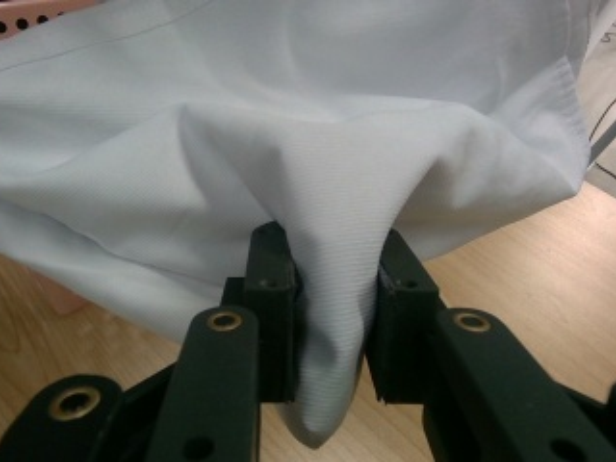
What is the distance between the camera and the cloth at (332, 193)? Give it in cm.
8.6

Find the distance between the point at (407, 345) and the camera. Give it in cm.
7.6

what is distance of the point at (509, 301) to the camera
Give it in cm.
31.7

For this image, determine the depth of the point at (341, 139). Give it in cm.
9.1

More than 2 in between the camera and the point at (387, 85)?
yep

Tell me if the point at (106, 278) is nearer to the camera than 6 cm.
nope

